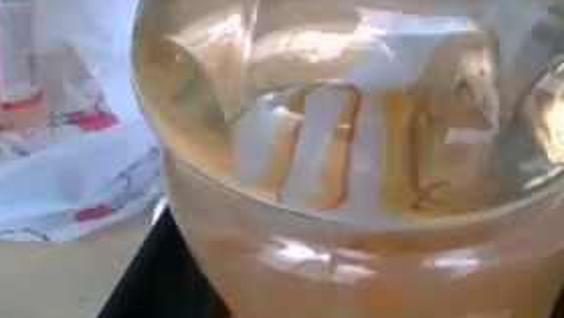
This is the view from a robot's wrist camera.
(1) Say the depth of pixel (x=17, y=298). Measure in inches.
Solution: 14.0 inches
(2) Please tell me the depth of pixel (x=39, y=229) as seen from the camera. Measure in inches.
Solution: 14.9 inches
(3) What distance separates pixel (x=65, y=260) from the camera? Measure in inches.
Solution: 15.2 inches
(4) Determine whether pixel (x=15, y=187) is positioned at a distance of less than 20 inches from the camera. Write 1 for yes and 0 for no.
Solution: 1
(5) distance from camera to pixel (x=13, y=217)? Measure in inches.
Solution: 14.7 inches
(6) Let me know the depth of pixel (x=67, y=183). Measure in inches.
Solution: 15.6 inches
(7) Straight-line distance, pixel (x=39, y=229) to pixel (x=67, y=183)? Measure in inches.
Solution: 1.3 inches
